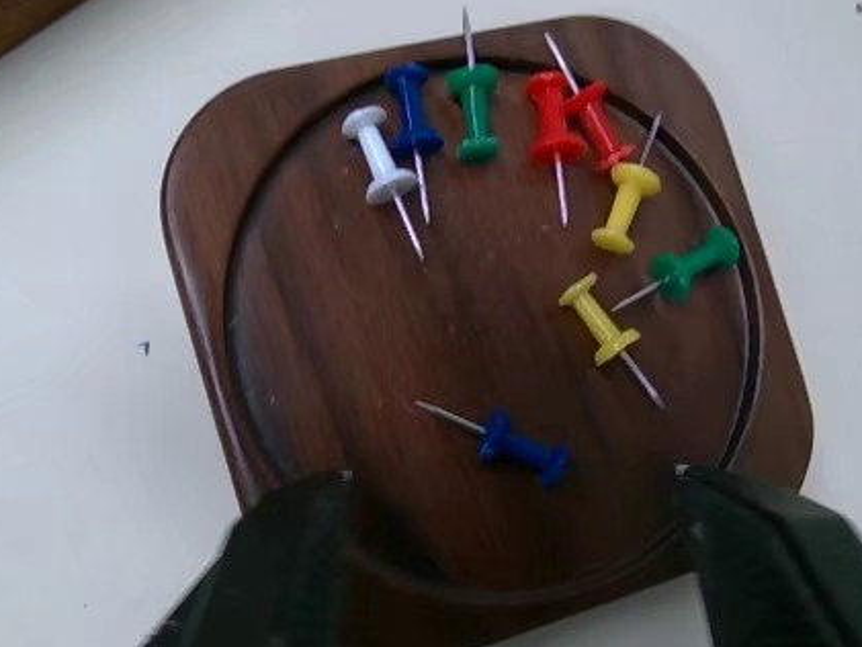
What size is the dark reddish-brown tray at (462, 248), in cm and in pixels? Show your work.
True size ≈ 9.4 cm
Edge pixels: (402, 47), (573, 612)
Size in pixels = √((573 − 402)² + (612 − 47)²) = 590 px
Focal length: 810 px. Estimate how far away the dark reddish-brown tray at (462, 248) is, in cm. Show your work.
Depth = focal length × true size ÷ size in pixels = 810 × 9.4 ÷ 590 = 12.9 cm
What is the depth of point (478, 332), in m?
0.13
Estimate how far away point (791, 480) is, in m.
0.13
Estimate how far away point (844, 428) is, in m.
0.15
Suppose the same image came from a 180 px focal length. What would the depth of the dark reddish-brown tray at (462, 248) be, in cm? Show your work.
Depth = focal length × true size ÷ size in pixels = 180 × 9.4 ÷ 590 = 2.9 cm
